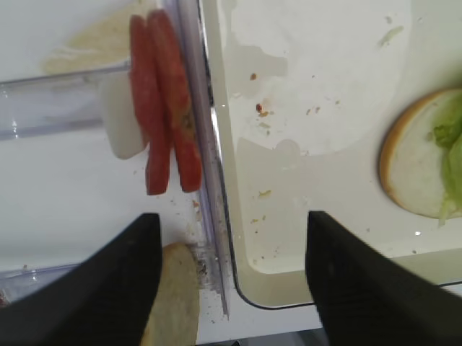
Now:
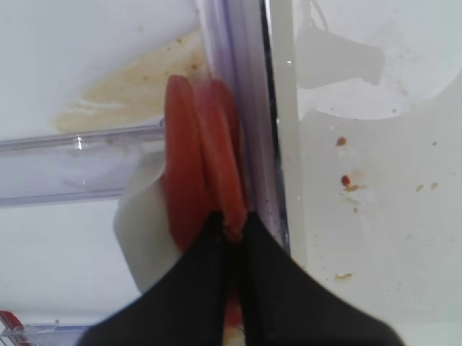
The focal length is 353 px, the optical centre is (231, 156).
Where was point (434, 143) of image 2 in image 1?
[313, 76]
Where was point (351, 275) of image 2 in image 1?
[270, 191]
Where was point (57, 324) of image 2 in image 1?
[25, 268]
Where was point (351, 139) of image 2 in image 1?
[260, 74]
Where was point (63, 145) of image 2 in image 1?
[48, 82]
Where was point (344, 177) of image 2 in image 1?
[258, 105]
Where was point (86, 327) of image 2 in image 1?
[54, 267]
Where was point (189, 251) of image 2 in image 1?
on the gripper
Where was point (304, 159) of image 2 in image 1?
[230, 92]
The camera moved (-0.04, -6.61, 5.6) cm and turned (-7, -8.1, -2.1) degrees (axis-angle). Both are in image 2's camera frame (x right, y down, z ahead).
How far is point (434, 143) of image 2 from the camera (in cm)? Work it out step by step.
Match in image 1: (313, 76)
Lens distortion: small
With the camera's turn undone = (313, 76) rotated by (7, 8.1, 2.1) degrees = (376, 28)
Parallax in y = 28 − 143 = -115 px
Pixels from centre = 28 − 156 = -128 px
Depth = (focal length × move down − pixels from centre × move ahead) ÷ parallax = (353 × (-6.61) − (-128) × 5.6) ÷ (-115) = (-2333.33 − (-716.8)) ÷ (-115) = -1616.53 ÷ (-115) = 14.1 cm
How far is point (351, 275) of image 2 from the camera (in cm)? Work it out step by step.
Match in image 1: (270, 191)
Lens distortion: small
With the camera's turn undone = (270, 191) rotated by (7, 8.1, 2.1) degrees = (321, 150)
Parallax in y = 150 − 275 = -125 px
Pixels from centre = 150 − 156 = -6 px
Depth = (focal length × move down − pixels from centre × move ahead) ÷ parallax = (353 × (-6.61) − (-6) × 5.6) ÷ (-125) = (-2333.33 − (-33.6)) ÷ (-125) = -2299.73 ÷ (-125) = 18.4 cm
